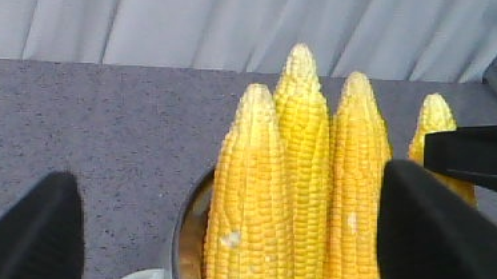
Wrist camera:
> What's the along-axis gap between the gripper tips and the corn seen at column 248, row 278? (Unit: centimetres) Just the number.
17.0
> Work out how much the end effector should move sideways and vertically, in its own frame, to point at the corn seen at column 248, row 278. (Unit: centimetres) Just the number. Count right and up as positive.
(1.2, -16.3)
